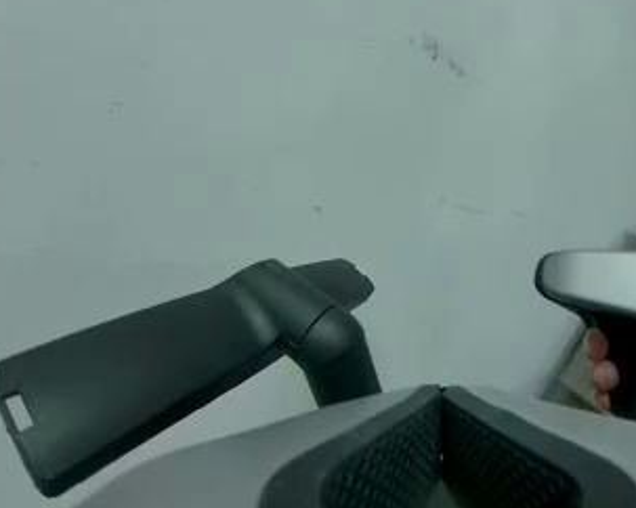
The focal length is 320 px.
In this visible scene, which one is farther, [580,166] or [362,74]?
[580,166]

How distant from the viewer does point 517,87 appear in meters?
0.32

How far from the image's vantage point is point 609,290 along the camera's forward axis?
87 mm

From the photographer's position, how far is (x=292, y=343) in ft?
0.52

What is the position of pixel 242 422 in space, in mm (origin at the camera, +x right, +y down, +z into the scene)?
(-108, 217, 413)

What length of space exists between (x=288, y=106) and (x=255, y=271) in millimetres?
157

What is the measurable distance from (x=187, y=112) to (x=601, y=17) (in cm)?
59.9

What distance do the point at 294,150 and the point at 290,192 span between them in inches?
1.51

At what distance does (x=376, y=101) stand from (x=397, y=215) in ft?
0.42

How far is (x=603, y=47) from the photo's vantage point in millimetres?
323

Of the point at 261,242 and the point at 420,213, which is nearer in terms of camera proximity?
the point at 261,242

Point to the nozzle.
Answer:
(171, 360)

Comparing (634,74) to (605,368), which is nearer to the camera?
(605,368)

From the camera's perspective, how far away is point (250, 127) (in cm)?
26.1

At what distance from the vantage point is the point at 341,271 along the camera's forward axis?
28.3cm

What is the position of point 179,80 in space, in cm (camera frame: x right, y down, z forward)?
(-11.0, -12.4, 22.9)

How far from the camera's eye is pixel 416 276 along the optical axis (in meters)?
0.41

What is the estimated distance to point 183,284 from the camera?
304 millimetres
